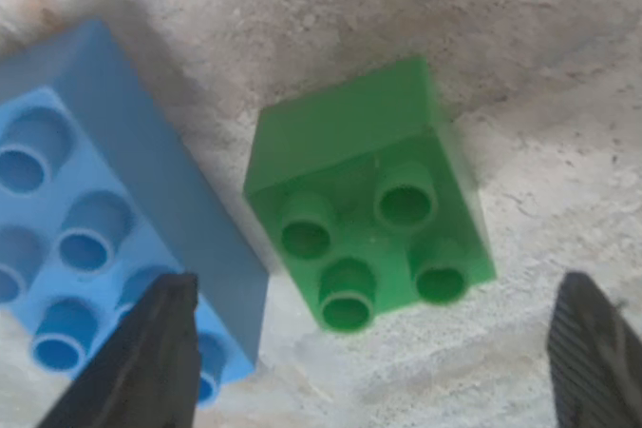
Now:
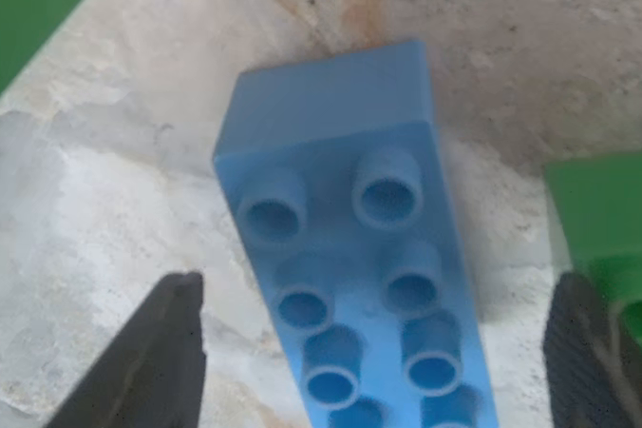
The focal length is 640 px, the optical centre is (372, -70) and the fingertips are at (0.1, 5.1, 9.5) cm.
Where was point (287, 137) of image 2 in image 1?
out of view
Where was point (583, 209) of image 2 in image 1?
[268, 147]
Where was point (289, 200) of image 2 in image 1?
out of view
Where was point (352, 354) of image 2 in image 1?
[82, 321]
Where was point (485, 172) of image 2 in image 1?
[210, 130]
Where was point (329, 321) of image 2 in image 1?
[31, 293]
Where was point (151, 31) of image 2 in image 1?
out of view
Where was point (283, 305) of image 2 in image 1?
out of view
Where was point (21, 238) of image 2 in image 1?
out of view
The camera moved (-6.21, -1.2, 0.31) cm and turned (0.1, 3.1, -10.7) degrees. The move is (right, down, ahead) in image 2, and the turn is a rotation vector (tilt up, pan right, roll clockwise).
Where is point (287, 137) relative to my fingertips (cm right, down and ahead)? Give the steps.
Match in image 1: out of view, so can't triangulate
Estimated depth ≈ 8.8 cm
Right of the camera ≈ -1.2 cm
Down from the camera ≈ 2.6 cm
Offset = (right, down, depth) − fingertips = (-1.2, 2.6, 8.8) − (0.1, 5.1, 9.5) = (-1.3, -2.5, -0.7) cm
Between the fingers? no
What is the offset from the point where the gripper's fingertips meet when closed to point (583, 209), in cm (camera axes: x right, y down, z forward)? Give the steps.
Match in image 1: (268, 147)
Lens distortion: small
With the camera's turn undone = (268, 147) rotated by (-0.1, -3.1, 10.7) degrees = (193, 124)
Parallax in x = 193 − 583 = -390 px
Pixels from centre = 193 − 372 = -179 px
Depth = (focal length × move right − pixels from centre × move ahead) / parallax = (640 × (-6.21) − (-179) × 0.31) / (-390) = (-3974.4 − (-55.49)) / (-390) = -3918.91 / (-390) = 10.0 cm
Right of the camera ≈ 3.3 cm
Down from the camera ≈ 4.1 cm
Offset = (right, down, depth) − fingertips = (3.3, 4.1, 10.0) − (0.1, 5.1, 9.5) = (3.2, -1.0, 0.5) cm
Between the fingers? maybe
